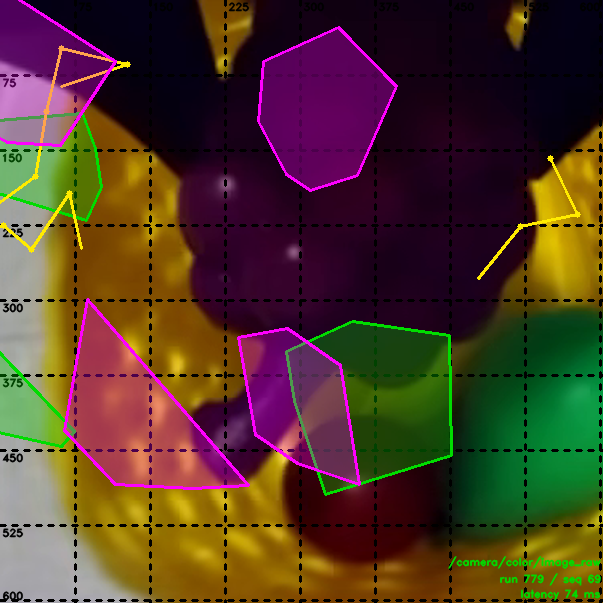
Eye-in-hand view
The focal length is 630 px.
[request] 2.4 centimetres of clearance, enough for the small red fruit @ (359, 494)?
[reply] no
